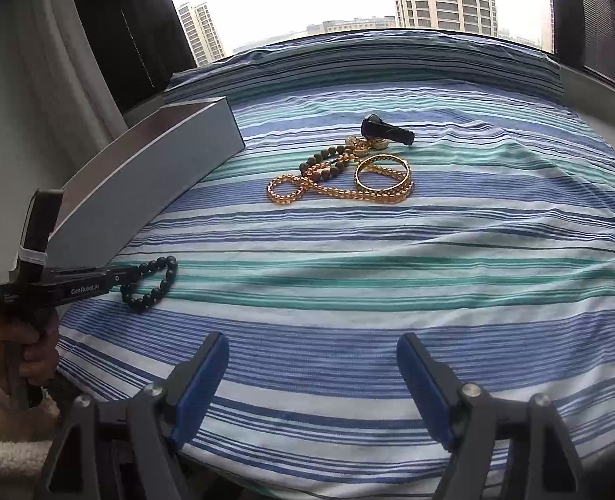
please estimate depth for the spot at (250, 478)
(in cm) Use a full sentence.
In this image, the depth of the spot at (250, 478) is roughly 13.2 cm.
Which lies at the greater depth: the spot at (160, 90) or the spot at (295, 344)? Use a full sentence.
As for the spot at (160, 90) and the spot at (295, 344), the farther away is the spot at (160, 90).
Which object lies further away from the lens, the spot at (313, 373) or the spot at (143, 290)? Use a full sentence.
Depth comparison of the spot at (313, 373) and the spot at (143, 290): the farther is the spot at (143, 290).
how far is the spot at (313, 373) from the spot at (143, 290) in real life
(in cm) Use a full sentence.
The spot at (313, 373) lies at a distance from the spot at (143, 290) of about 22.0 cm.
In three-dimensional space, how far apart are the spot at (295, 344) and the spot at (160, 90), in cm? Use a full sentence.
Measured in 3D, the distance from the spot at (295, 344) to the spot at (160, 90) is 110.4 cm.
